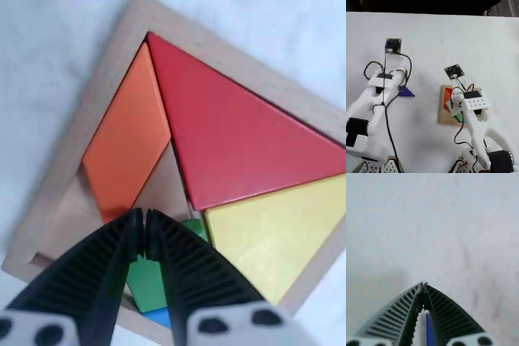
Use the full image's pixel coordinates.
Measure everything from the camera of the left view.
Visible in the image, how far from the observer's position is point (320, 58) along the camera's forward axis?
118 mm

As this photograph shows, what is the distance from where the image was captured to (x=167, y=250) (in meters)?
0.10

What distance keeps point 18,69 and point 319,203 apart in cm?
12.0

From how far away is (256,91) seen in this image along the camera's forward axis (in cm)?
11.4

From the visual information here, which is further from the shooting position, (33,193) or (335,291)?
(335,291)

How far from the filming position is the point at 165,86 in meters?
0.11

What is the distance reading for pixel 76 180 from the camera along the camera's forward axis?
124 mm

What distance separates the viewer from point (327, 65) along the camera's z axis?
0.392 feet

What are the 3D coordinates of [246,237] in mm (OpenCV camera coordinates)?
(29, 25, 128)

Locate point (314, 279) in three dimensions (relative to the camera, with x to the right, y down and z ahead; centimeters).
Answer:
(5.8, 4.4, 13.7)

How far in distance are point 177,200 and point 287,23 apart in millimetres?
74

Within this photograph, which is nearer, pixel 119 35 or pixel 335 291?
pixel 119 35

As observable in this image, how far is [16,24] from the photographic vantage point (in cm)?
10.8

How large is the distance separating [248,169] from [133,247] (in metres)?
0.05

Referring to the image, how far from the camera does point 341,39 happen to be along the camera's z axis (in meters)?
0.12

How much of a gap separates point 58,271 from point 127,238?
0.03 m

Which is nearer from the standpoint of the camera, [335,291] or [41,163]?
[41,163]

